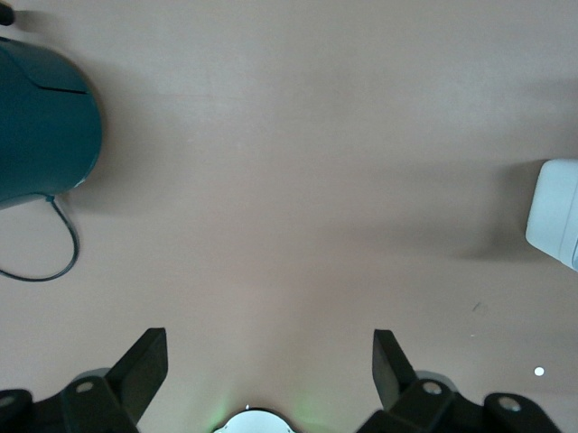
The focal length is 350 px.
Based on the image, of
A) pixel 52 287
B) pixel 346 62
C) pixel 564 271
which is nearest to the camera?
pixel 346 62

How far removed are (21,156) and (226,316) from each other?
0.396 meters

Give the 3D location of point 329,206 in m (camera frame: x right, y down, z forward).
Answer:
(0.062, -0.024, 0.580)

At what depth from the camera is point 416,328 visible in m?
0.633

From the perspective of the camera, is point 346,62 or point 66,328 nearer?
point 346,62

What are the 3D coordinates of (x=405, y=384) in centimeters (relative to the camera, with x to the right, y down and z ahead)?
(3.7, 5.4, 11.4)

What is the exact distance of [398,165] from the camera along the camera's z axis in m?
0.558

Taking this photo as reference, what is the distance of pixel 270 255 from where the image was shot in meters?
0.607

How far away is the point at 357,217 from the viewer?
583 mm

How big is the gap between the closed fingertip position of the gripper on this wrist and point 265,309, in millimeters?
483

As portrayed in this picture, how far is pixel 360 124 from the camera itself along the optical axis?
544 mm

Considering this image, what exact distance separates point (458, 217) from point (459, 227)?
18 mm

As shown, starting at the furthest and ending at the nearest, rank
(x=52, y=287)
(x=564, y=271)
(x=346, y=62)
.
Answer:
(x=52, y=287) → (x=564, y=271) → (x=346, y=62)

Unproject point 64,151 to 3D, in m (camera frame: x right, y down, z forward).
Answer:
(-0.314, -0.096, 0.479)

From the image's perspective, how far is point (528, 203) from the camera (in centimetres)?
56.5

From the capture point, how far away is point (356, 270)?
60.8 centimetres

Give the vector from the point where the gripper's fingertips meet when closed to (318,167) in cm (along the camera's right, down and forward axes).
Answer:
(5.3, -14.8, 40.0)

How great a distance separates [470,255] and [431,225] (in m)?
0.090

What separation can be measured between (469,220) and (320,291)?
0.912 ft

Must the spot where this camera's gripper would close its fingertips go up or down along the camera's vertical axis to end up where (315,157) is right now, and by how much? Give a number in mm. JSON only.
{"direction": "up", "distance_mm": 163}

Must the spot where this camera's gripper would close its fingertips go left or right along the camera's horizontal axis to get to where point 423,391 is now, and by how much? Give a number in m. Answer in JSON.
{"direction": "right", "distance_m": 0.049}

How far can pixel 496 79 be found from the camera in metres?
0.518

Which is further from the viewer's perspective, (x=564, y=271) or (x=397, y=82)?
(x=564, y=271)

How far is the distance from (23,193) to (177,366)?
16.16 inches

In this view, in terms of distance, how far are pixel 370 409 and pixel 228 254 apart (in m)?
0.418

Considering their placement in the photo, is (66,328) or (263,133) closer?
(263,133)

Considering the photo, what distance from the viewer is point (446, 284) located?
60.8cm
